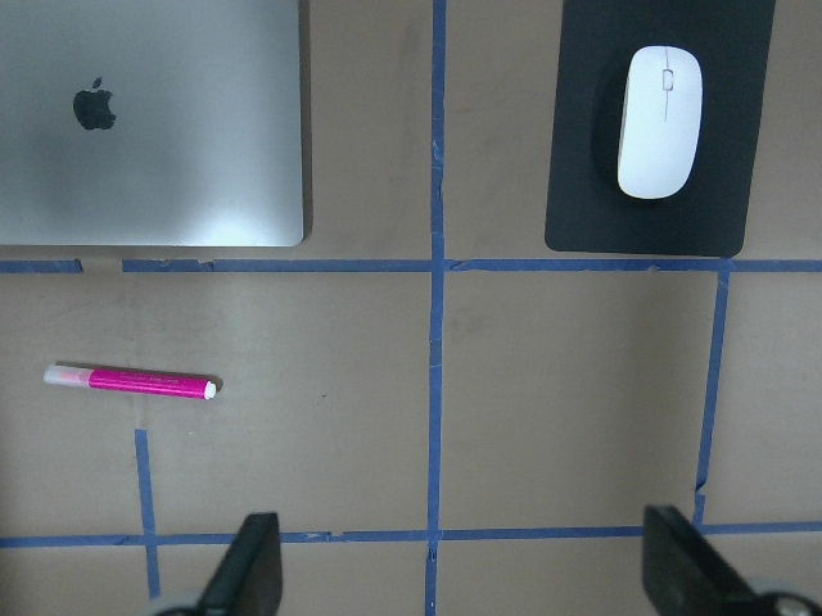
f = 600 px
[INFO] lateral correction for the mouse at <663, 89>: Right
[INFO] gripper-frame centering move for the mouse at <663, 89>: Right by 17.4 centimeters; up by 18.9 centimeters
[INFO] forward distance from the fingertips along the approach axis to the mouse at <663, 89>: 30.9 centimeters
